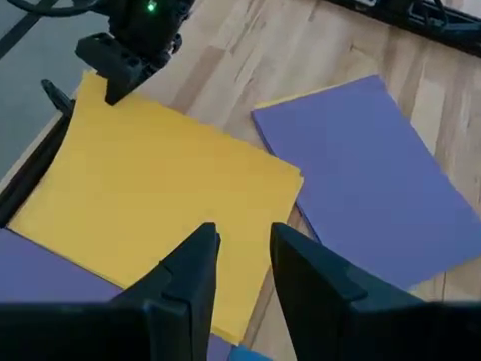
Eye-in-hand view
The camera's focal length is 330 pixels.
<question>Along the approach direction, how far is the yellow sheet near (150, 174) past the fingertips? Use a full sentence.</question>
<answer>The gripper's remaining advance to be level with the yellow sheet near (150, 174) is 321 millimeters.</answer>
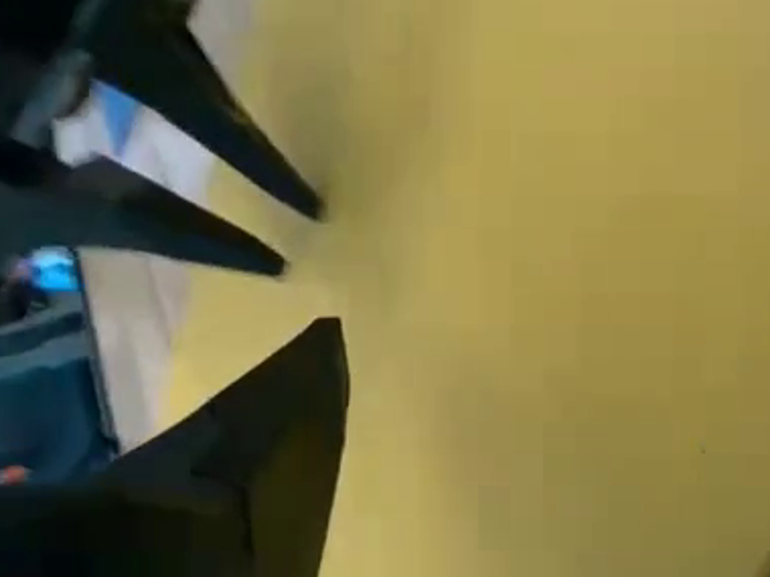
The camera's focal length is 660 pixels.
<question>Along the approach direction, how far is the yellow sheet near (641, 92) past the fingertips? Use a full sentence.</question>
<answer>The gripper's remaining advance to be level with the yellow sheet near (641, 92) is 21 millimeters.</answer>
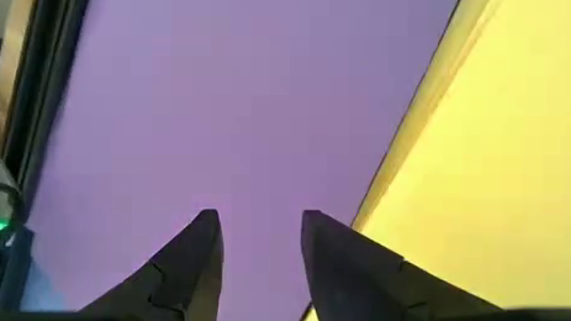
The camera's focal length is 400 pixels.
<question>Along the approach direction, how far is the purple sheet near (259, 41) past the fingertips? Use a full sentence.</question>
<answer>The gripper's remaining advance to be level with the purple sheet near (259, 41) is 92 millimeters.</answer>
